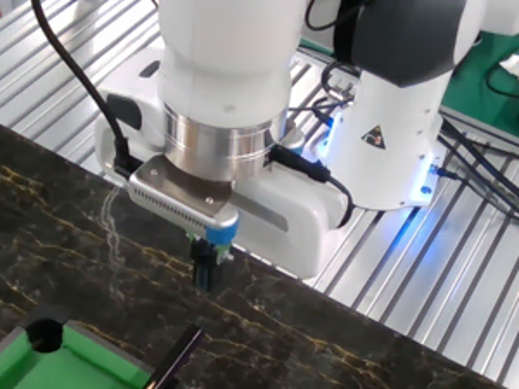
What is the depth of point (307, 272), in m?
0.57
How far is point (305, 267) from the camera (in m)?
0.56
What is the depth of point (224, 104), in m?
0.47
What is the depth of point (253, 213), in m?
0.56
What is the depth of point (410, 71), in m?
0.49
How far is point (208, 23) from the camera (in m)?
0.43
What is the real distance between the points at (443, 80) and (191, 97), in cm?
59.4
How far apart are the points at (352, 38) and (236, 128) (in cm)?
9.2
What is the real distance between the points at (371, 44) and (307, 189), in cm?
10.3
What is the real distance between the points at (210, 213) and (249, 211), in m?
0.04
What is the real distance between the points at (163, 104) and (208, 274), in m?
0.19
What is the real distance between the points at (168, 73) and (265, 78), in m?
0.06
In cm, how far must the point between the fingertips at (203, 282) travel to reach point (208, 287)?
1.5
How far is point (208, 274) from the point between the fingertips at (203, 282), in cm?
3.1
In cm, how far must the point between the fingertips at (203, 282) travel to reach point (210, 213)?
11.2
